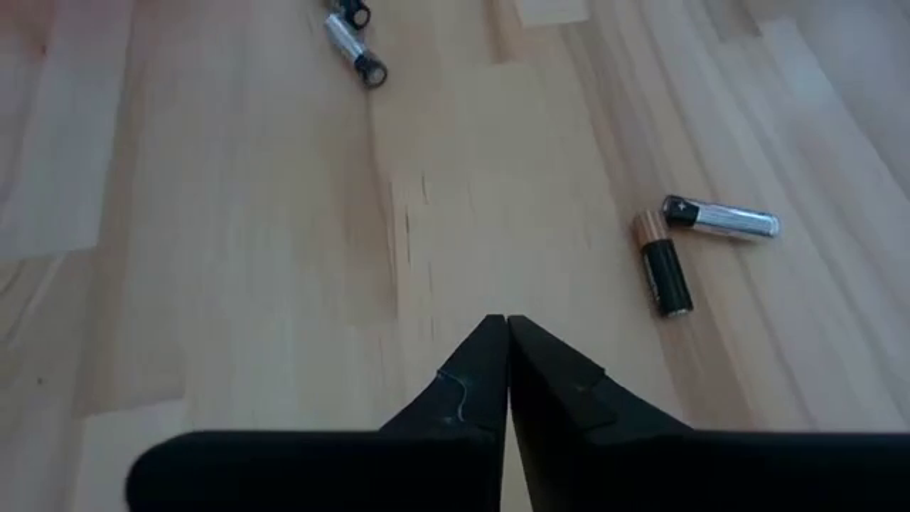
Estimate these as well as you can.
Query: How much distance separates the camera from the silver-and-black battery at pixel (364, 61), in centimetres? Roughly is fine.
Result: 25 centimetres
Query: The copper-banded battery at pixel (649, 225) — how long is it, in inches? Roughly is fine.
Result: 2 inches
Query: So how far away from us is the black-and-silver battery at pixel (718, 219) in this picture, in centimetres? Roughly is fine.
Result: 21 centimetres
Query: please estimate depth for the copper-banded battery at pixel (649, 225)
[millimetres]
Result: 208 millimetres
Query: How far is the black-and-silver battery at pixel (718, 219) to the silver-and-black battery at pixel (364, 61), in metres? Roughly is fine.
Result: 0.20 metres
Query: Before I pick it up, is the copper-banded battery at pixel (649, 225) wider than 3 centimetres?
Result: No
